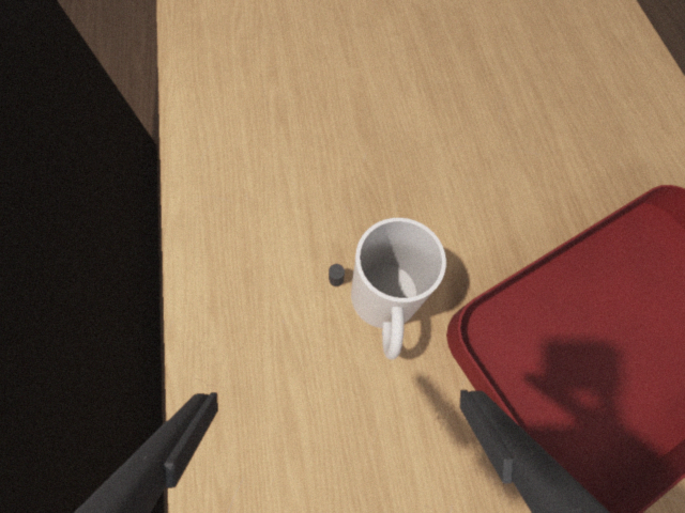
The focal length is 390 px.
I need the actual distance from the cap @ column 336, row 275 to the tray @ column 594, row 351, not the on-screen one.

In the real scene, the cap @ column 336, row 275 and the tray @ column 594, row 351 are separated by 27 centimeters, point to point.

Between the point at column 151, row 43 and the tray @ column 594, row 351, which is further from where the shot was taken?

From the camera's viewpoint, the farther of the tray @ column 594, row 351 and the point at column 151, row 43 is the point at column 151, row 43.

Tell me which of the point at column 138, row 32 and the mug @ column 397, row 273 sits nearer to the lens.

From the camera's viewpoint, the closer of the point at column 138, row 32 and the mug @ column 397, row 273 is the mug @ column 397, row 273.

